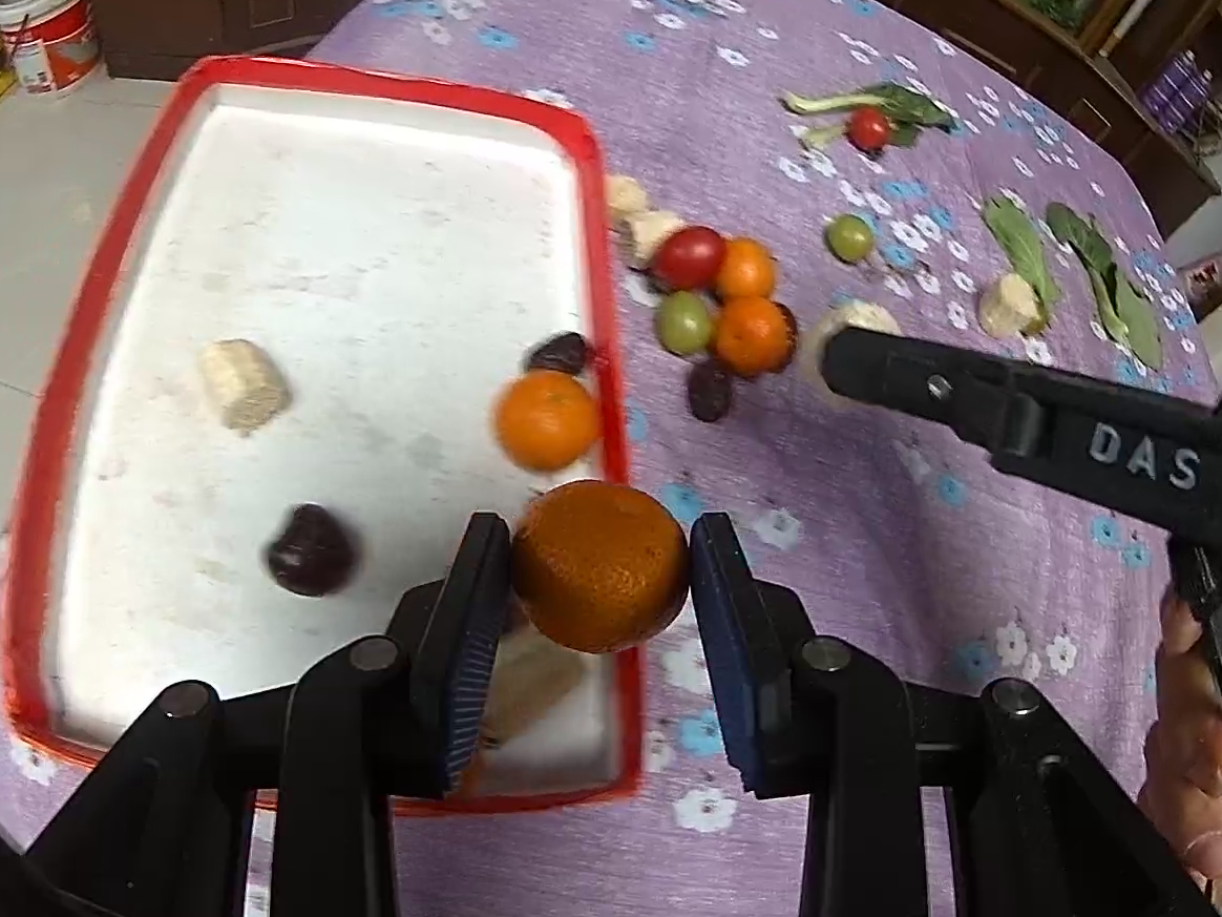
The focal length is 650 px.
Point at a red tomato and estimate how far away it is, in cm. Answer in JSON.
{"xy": [691, 257], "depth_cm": 27.4}
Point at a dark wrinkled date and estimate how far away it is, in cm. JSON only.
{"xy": [312, 557], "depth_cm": 17.7}
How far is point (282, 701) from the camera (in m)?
0.068
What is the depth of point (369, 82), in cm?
27.9
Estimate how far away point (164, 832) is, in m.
0.042
